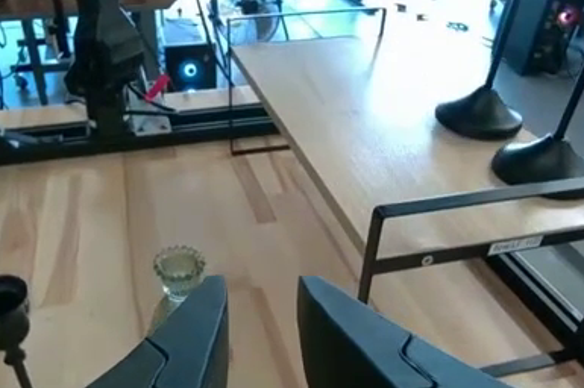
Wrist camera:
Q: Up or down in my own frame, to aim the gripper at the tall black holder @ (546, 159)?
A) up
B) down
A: B
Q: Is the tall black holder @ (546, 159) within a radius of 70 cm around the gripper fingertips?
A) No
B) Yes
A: B
